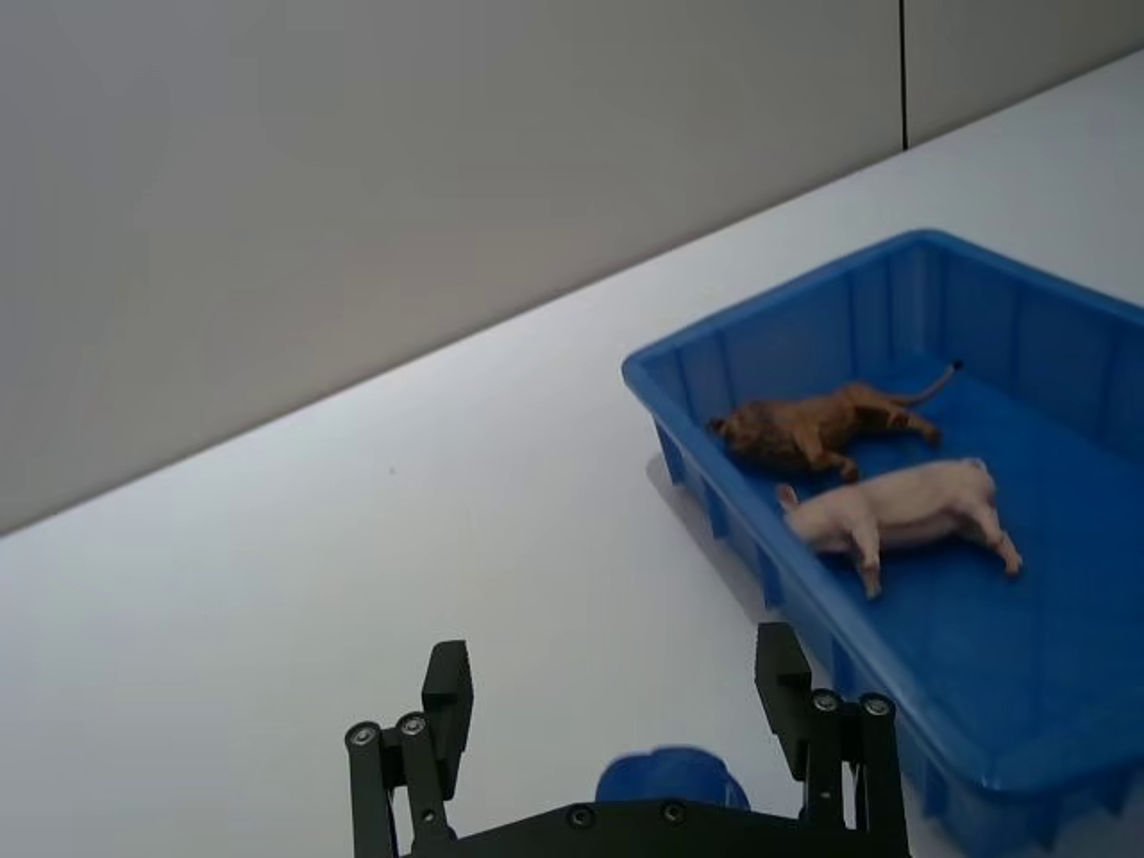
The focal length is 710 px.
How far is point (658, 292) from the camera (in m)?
0.514
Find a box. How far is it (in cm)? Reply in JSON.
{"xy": [787, 322], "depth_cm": 34.1}
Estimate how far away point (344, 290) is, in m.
0.504
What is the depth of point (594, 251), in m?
0.559
